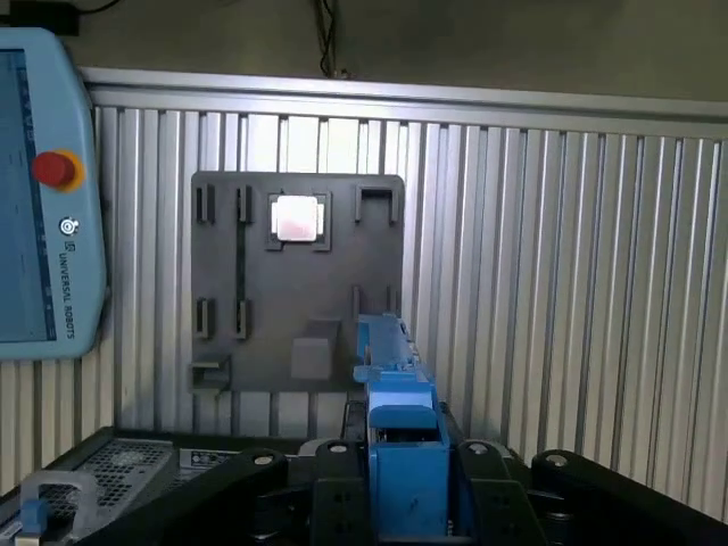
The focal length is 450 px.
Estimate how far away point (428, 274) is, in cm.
44.8
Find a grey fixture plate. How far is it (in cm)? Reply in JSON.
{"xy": [245, 331], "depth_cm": 42.1}
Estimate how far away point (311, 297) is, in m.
0.441
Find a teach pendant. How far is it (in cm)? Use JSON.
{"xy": [41, 192], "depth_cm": 39.7}
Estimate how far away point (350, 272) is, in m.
0.440
